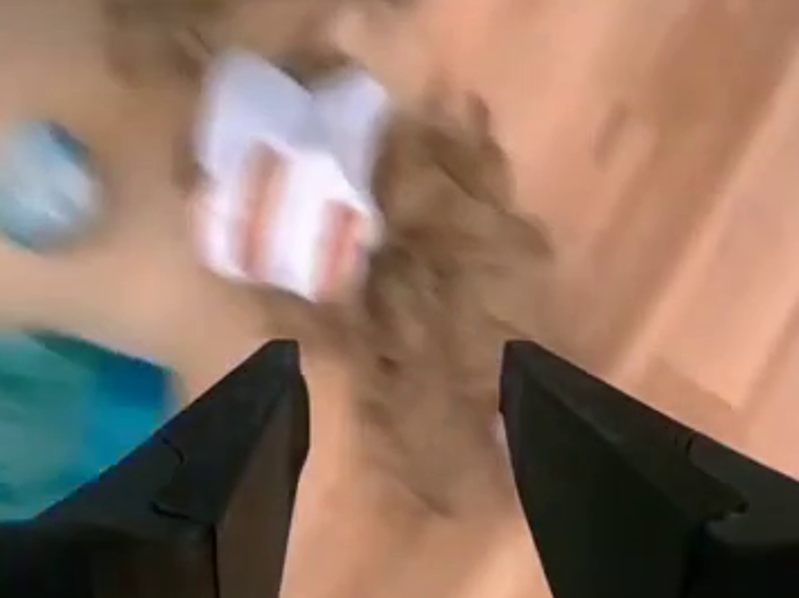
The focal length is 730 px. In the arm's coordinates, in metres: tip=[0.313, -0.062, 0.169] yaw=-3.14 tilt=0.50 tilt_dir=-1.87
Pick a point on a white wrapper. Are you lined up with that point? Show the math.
White wrapper: at (285, 192)
Spot straight below the gripper: (297, 352)
Error right in the image ≈ -0.008 m
Error up in the image ≈ 0.053 m
Image right, in the arm's axes = (cos(yaw), sin(yaw)) = (cos(-3.14), sin(-3.14)) = (-1.000, -0.002)
Image up, in the arm's axes = (-sin(yaw), cos(yaw)) = (0.002, -1.000)
Move = error right × image right + error up × image up = -0.008 × (-1.000, -0.002) + 0.053 × (0.002, -1.000) = (0.008, -0.053) m
New position = tip + move = (0.313, -0.062) + (0.008, -0.053) = (0.321, -0.115) m
Length of the move = √(0.008² + (-0.053)²) = 0.054 m
Lined up (within 0.02 m)? 0.054 ≥ 0.02, so no
